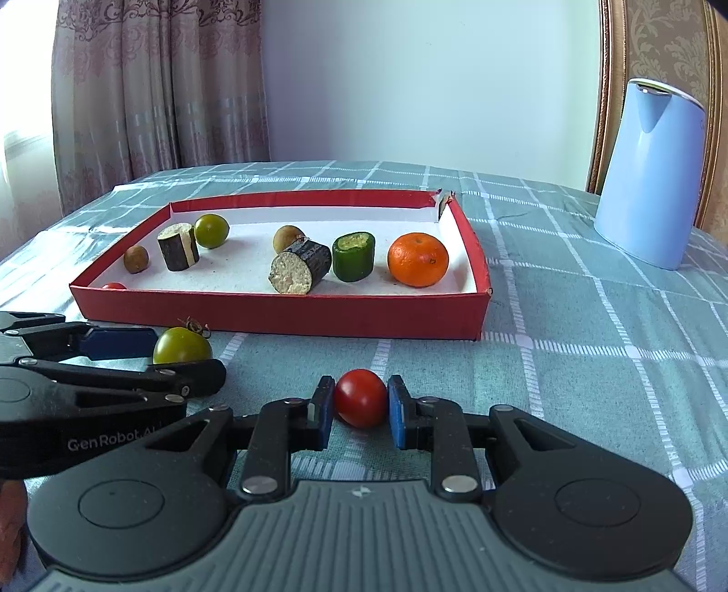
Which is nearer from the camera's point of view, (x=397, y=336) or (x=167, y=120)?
(x=397, y=336)

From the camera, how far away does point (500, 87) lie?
811 millimetres

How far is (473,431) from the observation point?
0.288ft

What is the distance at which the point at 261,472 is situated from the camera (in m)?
0.060

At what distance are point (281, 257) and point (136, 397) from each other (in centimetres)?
15.0

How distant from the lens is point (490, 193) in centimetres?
46.8

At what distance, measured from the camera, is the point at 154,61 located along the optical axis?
69.6cm

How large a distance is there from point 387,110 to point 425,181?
680 millimetres

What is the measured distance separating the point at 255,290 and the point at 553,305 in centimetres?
22.9

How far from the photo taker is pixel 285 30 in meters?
0.979

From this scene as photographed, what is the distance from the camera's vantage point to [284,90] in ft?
3.721

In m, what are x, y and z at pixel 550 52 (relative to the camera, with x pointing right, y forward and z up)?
(0.550, 0.667, 0.726)

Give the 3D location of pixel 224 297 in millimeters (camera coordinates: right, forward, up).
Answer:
(-82, 193, 4)

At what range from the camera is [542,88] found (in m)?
0.744

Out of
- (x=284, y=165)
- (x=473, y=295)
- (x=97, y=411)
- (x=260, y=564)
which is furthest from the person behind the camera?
(x=284, y=165)

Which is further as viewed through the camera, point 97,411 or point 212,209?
point 212,209

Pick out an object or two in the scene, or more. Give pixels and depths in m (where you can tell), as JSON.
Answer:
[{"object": "red cherry tomato", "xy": [361, 404], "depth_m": 0.130}, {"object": "mandarin", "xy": [417, 260], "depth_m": 0.237}, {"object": "blue kettle", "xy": [651, 182]}, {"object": "red tray", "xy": [282, 314], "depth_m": 0.199}]

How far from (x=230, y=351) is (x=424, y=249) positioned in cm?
14.8
